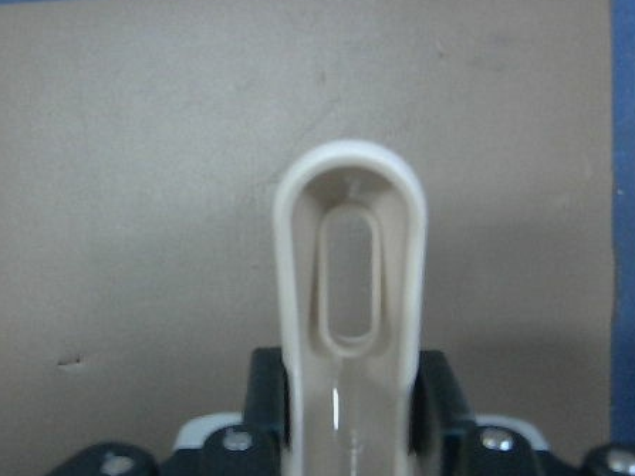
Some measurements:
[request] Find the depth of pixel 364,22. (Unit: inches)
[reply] Close to 9.3 inches.
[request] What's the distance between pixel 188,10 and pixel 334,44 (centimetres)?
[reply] Straight line: 5.8 centimetres.
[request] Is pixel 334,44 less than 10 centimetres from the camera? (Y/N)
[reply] N
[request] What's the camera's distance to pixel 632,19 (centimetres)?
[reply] Estimated at 22.2 centimetres.
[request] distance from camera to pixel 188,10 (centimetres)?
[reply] Approximately 24.7 centimetres.
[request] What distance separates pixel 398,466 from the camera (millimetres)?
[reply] Its depth is about 153 millimetres.
